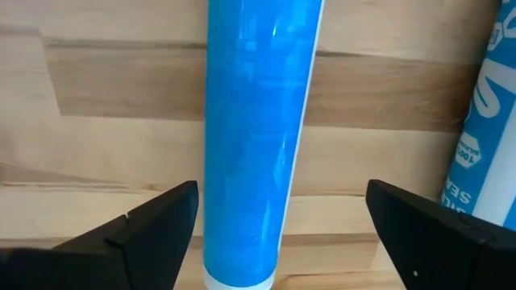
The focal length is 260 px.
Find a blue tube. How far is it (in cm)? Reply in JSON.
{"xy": [262, 31], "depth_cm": 9.1}
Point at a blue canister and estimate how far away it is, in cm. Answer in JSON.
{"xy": [479, 193], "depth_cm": 15.1}
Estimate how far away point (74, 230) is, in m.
0.17
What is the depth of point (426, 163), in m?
0.18
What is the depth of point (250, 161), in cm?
11.2
